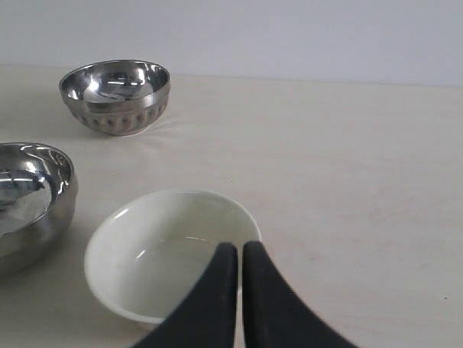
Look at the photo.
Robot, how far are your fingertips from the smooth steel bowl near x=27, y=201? 0.311 m
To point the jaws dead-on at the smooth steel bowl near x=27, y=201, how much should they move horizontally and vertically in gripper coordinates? 0.199 m to the left; 0.081 m down
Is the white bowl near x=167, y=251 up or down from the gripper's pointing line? down
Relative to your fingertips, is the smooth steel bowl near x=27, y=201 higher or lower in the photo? higher
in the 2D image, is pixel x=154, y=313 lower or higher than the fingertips lower
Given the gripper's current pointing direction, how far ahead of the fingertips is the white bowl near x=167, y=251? 0.196 m
